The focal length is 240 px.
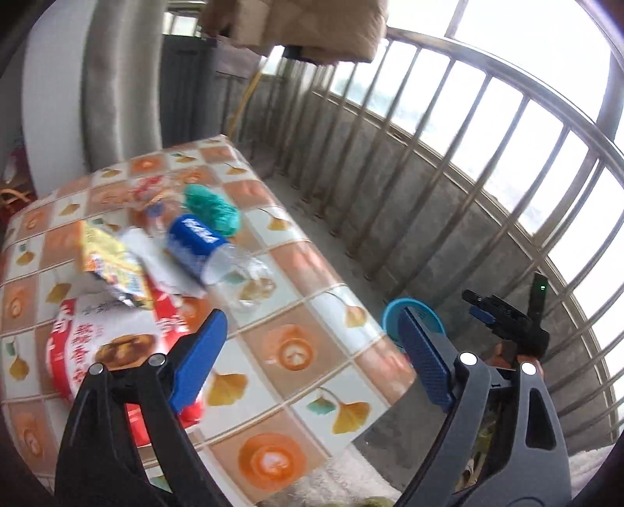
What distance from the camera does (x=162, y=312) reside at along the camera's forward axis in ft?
0.73

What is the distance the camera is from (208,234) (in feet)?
0.88

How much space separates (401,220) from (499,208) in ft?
1.41

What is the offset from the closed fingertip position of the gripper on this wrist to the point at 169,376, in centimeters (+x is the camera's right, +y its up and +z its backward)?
(-4.9, -1.0, 6.7)

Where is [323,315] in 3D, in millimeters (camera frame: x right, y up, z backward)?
(14, -86, -303)

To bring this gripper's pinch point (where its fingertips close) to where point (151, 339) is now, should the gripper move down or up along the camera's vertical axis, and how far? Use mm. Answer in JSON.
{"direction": "down", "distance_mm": 46}

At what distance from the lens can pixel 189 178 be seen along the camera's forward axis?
443 millimetres

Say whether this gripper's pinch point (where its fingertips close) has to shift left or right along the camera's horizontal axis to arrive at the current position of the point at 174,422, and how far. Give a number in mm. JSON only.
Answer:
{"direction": "left", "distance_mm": 37}

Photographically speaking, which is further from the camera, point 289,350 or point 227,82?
point 227,82

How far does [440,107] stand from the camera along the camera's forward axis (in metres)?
0.65

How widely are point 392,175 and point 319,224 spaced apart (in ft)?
1.62

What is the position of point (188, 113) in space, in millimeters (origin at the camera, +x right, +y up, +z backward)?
(-494, 538, -749)

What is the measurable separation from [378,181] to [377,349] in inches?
34.09

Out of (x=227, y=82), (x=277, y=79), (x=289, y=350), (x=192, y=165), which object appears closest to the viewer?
(x=289, y=350)

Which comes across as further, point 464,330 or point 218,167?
point 464,330

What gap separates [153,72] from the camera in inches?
20.09

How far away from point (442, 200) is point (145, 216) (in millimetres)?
942

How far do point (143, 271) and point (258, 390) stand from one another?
19.2 centimetres

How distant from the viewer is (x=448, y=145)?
2.242 feet

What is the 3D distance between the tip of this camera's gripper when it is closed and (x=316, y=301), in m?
0.19

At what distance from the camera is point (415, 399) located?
70.4cm

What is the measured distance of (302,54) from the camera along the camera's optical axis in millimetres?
731

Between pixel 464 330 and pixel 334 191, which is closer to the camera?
pixel 464 330

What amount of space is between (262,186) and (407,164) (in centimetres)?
65.4

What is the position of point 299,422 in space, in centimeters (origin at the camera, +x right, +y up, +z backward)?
(-1.4, -18.0, -20.1)

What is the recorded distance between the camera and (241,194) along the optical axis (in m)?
0.44

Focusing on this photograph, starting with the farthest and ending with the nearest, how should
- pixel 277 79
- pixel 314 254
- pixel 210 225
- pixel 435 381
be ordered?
1. pixel 277 79
2. pixel 314 254
3. pixel 210 225
4. pixel 435 381
